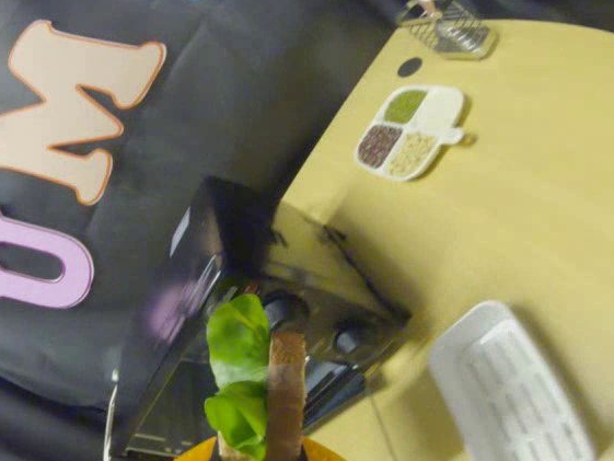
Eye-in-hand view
Operator: How far are pixel x=471, y=161 and pixel x=51, y=219 from each other? In millimetres, please.
Robot: 752 mm
Operator: Answer this for the image: the white ribbed tray closer to the camera than pixel x=474, y=244? Write 1 for yes and 0 for no.
Robot: 1
Operator: is the toaster oven seen at x=313, y=306 further away than 500 mm from cam
Write 1 for yes and 0 for no.
Robot: 0
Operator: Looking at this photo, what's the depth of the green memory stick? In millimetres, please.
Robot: There isn't a green memory stick in this view.
